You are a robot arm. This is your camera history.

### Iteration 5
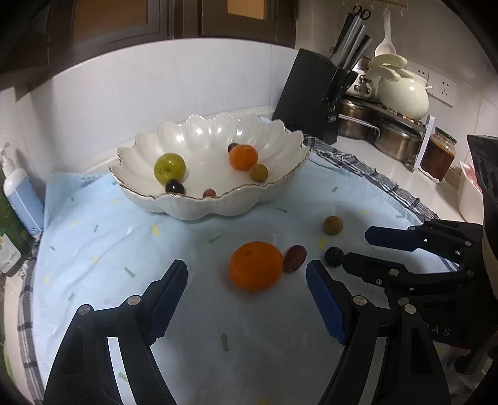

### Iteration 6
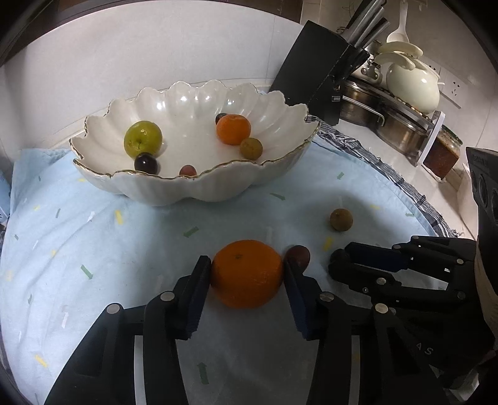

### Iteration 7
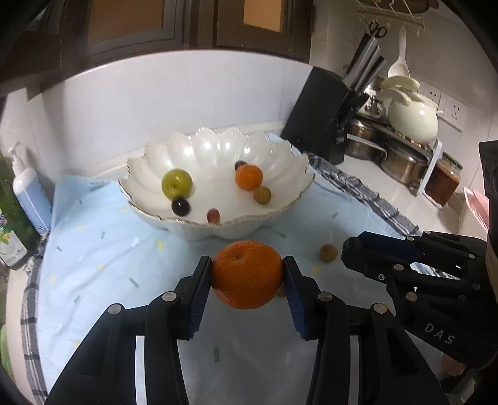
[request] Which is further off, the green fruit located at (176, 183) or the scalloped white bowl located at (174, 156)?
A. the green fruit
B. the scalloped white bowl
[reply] B
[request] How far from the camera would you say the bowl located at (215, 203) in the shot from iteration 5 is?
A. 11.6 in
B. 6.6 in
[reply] B
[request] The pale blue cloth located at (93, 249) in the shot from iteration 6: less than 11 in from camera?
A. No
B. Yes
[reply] B
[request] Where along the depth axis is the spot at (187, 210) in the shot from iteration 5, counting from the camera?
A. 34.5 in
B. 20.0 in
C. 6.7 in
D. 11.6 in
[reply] C
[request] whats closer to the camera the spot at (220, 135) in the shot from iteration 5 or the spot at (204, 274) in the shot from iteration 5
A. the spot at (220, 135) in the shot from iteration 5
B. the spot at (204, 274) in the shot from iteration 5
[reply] B
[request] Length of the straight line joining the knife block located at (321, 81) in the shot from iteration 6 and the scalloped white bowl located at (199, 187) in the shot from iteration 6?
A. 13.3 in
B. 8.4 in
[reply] A
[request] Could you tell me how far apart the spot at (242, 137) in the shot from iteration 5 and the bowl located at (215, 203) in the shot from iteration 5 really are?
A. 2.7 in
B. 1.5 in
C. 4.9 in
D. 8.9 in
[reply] D
